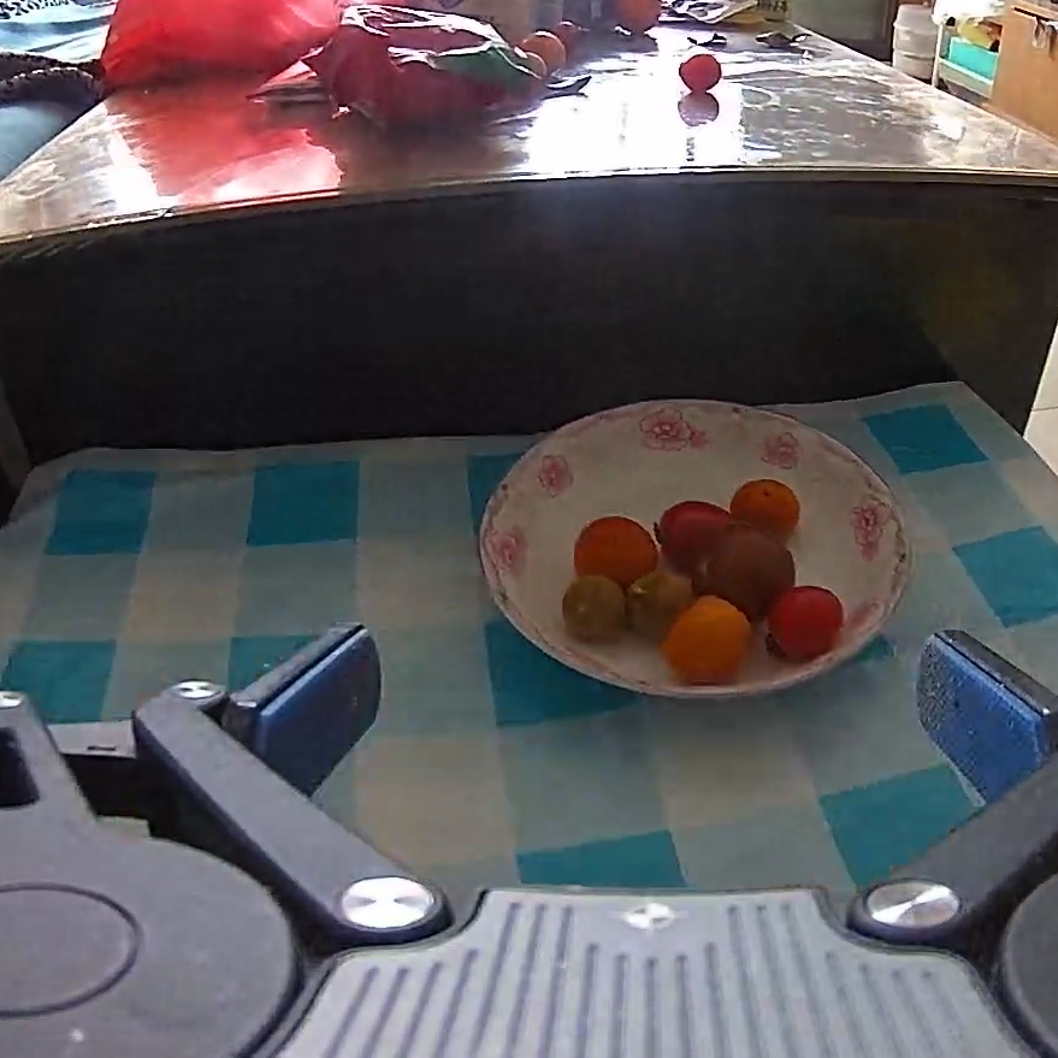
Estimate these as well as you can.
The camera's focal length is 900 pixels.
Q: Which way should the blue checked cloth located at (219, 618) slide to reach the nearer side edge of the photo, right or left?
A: Left
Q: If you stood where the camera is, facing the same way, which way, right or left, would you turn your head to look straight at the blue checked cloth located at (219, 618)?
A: Left
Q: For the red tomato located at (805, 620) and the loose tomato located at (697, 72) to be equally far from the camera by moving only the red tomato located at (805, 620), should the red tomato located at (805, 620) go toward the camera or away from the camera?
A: Away from the camera
